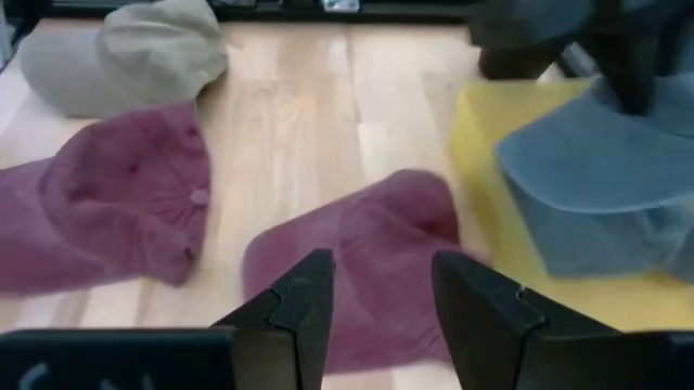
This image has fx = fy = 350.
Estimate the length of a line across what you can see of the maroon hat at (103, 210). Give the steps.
Real size ≈ 13.9 cm
Endpoints: (98, 122), (108, 281)
Apparent size = √((108 - 98)² + (281 - 122)²) = 159 px
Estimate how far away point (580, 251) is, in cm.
30.3
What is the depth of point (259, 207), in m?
0.34
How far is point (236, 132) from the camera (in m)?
0.39
